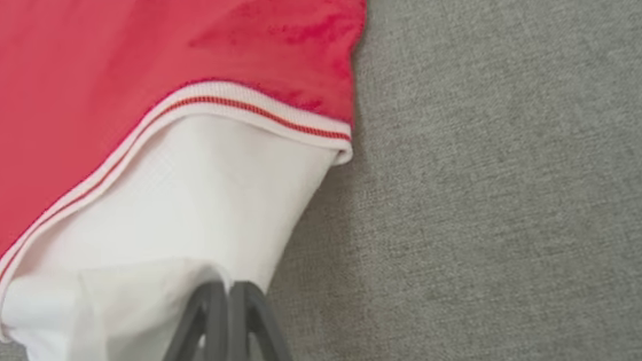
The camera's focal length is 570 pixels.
the surface at x=41, y=94 rearward offset from the surface at x=581, y=208 (m):
0.111
the surface at x=211, y=226–the surface at x=572, y=123 distance (m):
0.100
the surface at x=416, y=328 camera range (m):
0.146
camera range to the surface at x=32, y=65 (m):
0.282
the surface at x=572, y=123 camera depth (m):
0.165
the surface at x=299, y=332 depth from viewpoint (m):
0.152
the surface at x=211, y=226 depth estimate (m):
0.150
